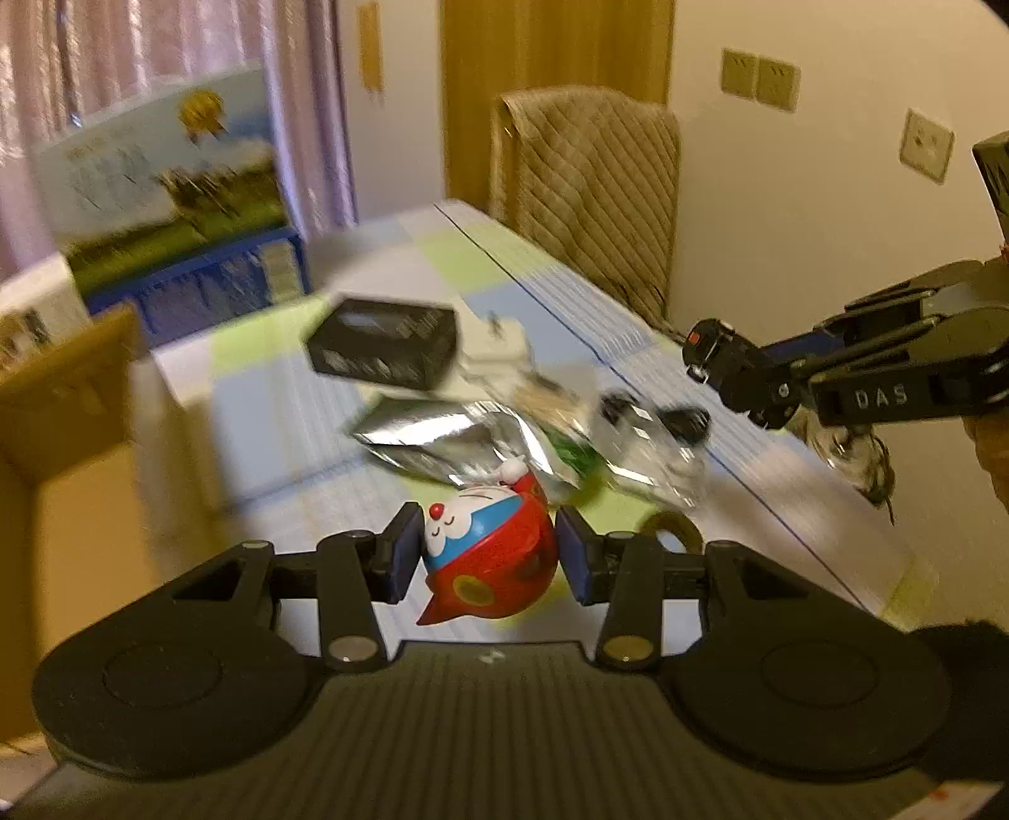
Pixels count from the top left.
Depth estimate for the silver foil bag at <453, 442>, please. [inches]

13.0 in.

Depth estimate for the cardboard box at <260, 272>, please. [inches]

18.8 in.

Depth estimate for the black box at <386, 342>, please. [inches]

15.5 in.

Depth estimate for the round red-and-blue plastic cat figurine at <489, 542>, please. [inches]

5.0 in.

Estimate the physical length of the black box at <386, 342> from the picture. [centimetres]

13.4 cm.

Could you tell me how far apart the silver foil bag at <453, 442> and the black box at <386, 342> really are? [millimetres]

119 mm.

